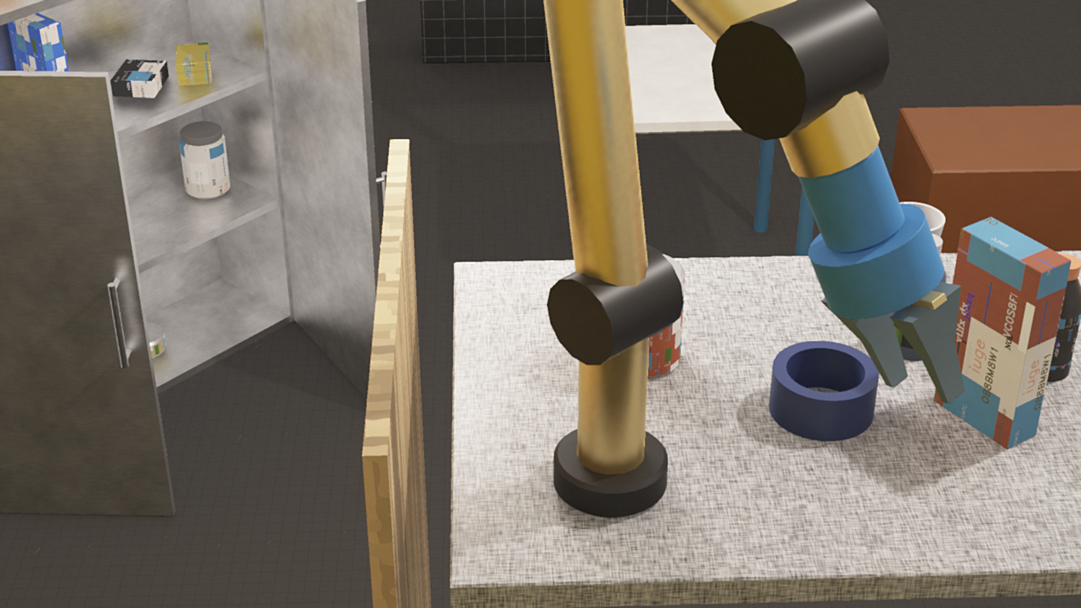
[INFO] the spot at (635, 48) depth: 3.10 m
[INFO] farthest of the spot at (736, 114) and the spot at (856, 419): the spot at (856, 419)
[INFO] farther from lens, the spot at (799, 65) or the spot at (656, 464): the spot at (656, 464)
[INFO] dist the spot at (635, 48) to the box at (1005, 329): 1.70 m
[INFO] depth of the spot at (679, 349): 1.65 m
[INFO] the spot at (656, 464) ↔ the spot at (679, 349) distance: 0.21 m
